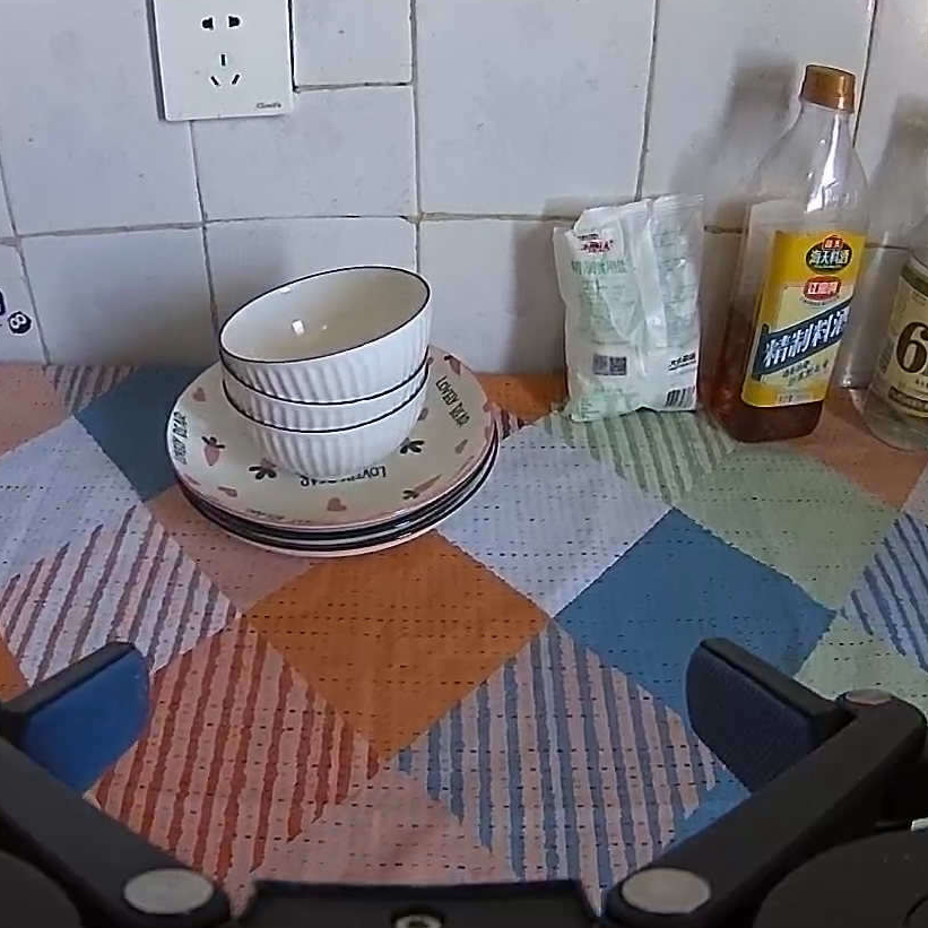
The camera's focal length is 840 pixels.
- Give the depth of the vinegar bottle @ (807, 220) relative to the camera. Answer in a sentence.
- The image puts the vinegar bottle @ (807, 220) at a depth of 18.6 inches.
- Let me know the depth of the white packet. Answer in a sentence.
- The distance from the camera to the white packet is 21.3 inches.
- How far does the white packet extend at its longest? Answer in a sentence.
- At its longest, the white packet measures roughly 5.6 inches.
